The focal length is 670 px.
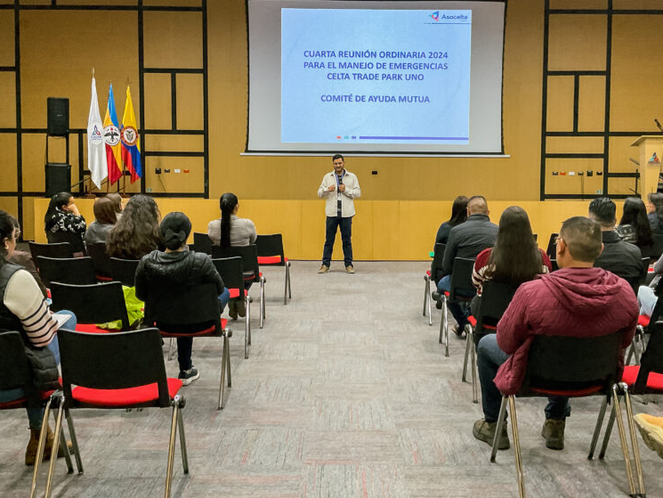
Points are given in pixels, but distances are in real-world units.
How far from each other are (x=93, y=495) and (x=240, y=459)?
0.64 m

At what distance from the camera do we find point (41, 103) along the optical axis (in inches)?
411

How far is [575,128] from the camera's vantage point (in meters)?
10.2

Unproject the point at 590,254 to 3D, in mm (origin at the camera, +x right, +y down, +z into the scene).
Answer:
(1041, 21, 2633)

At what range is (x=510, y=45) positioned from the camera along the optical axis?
10021 millimetres

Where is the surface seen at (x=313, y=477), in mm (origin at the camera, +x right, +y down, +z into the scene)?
(-76, 983, 2880)

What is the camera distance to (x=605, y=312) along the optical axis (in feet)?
8.39

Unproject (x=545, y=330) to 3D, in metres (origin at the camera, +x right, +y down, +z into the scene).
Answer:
(0.84, 0.32, 2.56)

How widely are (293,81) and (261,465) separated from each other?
25.3 feet

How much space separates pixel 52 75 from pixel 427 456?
9441 mm

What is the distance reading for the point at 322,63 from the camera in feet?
32.3

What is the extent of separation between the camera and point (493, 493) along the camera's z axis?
269cm

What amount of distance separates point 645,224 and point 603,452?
2832 millimetres

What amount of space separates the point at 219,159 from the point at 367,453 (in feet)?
25.6

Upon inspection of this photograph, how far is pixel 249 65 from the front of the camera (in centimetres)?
1010

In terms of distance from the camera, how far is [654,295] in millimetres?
4050

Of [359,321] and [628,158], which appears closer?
[359,321]

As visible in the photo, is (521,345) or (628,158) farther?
(628,158)

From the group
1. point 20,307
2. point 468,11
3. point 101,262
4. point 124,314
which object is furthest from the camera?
point 468,11

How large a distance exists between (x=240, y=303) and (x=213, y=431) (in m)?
2.04

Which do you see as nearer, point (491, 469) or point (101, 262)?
point (491, 469)

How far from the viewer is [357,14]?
9.83 m

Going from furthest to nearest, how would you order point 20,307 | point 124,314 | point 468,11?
point 468,11 → point 124,314 → point 20,307
